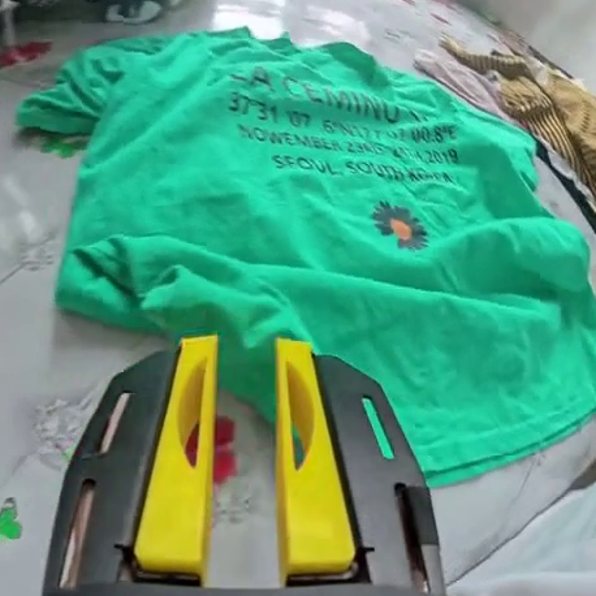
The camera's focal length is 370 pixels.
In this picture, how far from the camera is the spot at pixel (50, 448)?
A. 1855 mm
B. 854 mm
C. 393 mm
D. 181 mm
D.

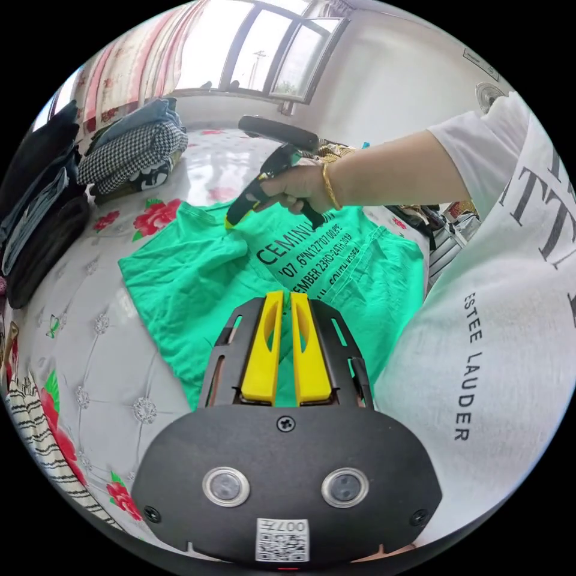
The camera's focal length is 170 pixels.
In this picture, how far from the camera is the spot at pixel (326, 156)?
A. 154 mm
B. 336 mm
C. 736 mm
C.

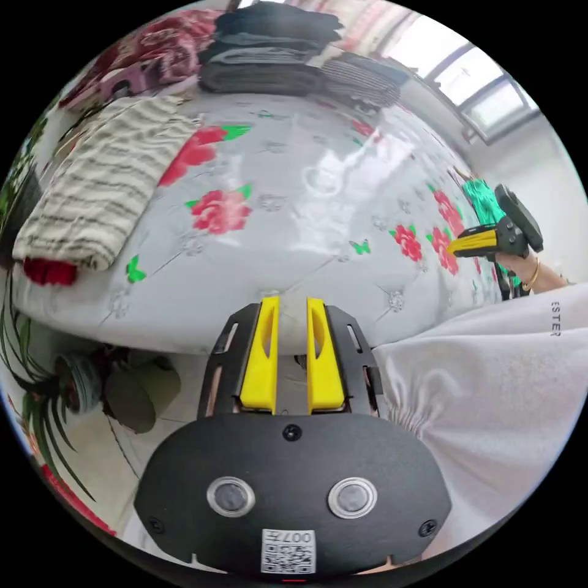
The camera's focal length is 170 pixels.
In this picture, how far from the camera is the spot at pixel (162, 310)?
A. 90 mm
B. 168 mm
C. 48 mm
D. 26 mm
B.

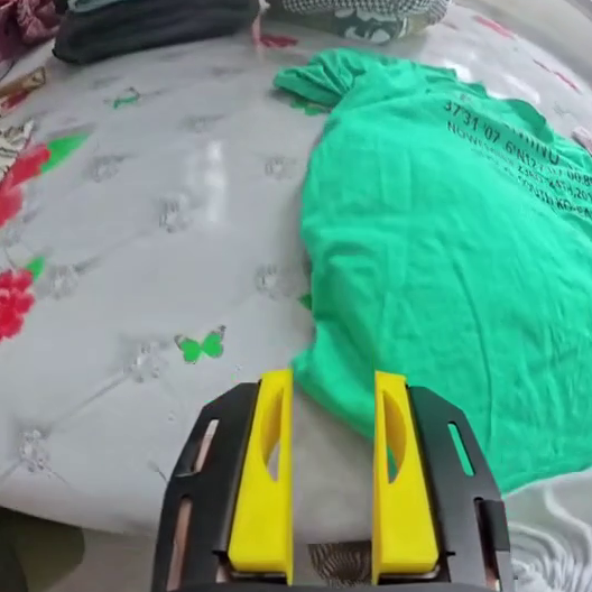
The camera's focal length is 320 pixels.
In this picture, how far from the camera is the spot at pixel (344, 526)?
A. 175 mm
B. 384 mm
A.

